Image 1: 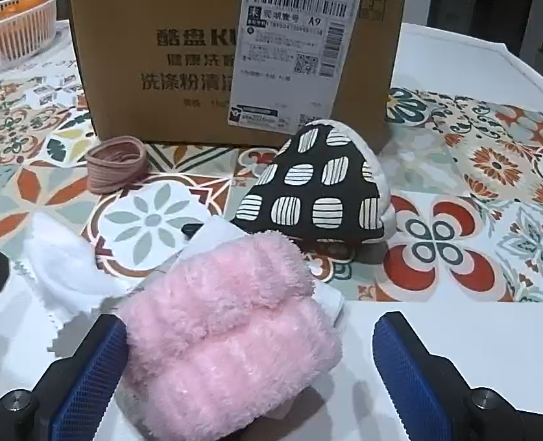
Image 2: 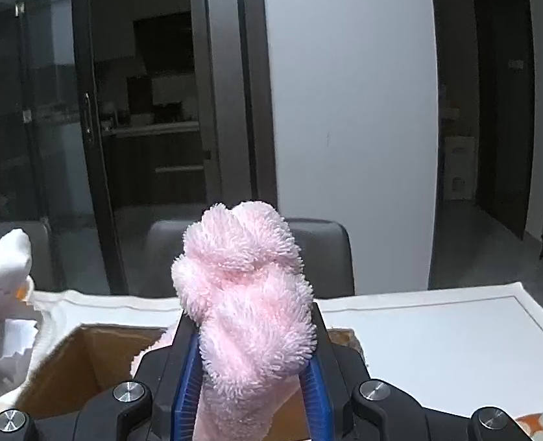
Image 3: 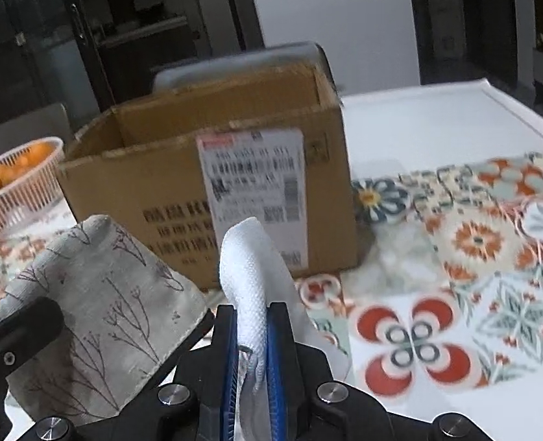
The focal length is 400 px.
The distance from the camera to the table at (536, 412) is 0.20 metres.
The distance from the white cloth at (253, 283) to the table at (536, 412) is 0.22 metres.
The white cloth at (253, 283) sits 0.13 metres from the camera.
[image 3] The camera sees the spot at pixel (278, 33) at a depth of 1.37 metres.
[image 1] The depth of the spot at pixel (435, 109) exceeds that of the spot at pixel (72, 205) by 0.13 metres.
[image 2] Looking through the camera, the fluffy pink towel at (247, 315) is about 0.09 metres away.
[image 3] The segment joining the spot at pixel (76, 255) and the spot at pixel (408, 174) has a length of 0.39 metres.
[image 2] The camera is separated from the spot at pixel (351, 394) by 0.08 metres.
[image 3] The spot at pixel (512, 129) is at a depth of 0.49 metres.
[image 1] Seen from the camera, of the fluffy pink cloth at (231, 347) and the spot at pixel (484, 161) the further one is the spot at pixel (484, 161).
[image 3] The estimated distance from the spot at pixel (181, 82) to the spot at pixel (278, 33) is 0.77 metres.
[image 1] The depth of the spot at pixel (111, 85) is 0.27 metres.
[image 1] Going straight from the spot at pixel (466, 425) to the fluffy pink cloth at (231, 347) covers 0.06 metres.
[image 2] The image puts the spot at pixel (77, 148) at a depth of 1.54 metres.
